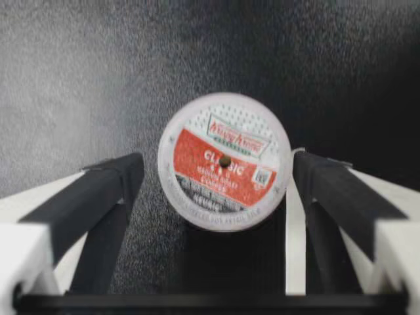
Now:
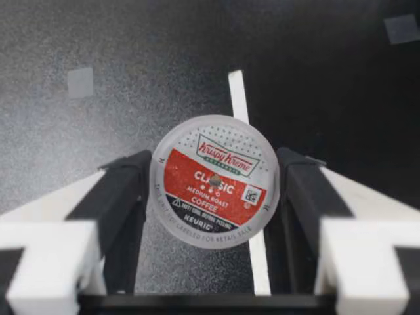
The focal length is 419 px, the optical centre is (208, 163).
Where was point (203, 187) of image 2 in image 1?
moved
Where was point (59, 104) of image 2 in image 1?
[39, 159]
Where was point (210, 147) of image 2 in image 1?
moved
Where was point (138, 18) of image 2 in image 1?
[164, 44]
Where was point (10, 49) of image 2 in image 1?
out of view
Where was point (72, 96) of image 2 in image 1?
[58, 151]
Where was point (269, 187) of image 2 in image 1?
moved
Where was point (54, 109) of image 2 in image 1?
[31, 166]
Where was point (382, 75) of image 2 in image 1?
out of view
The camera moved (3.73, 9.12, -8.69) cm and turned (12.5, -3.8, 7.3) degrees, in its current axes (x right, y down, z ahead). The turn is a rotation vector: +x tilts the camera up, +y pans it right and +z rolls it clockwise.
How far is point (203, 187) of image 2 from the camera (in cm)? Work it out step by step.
Same point in image 1: it moved, so can't triangulate
Depth by eye ≈ 12.4 cm
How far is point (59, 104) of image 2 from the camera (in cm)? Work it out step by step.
Same point in image 1: (39, 159)
Lens distortion: small
Corrected for the turn = (39, 159) rotated by (-12.5, 3.8, -7.3) degrees = (73, 271)
Disparity in y = 271 − 104 = 167 px
Pixels from centre = 271 − 163 = 108 px
Depth = (focal length × move down − pixels from centre × move ahead) ÷ disparity = (419 × 9.12 − 108 × (-8.69)) ÷ 167 = (3821.28 − (-938.52)) ÷ 167 = 4759.8 ÷ 167 = 28.5 cm
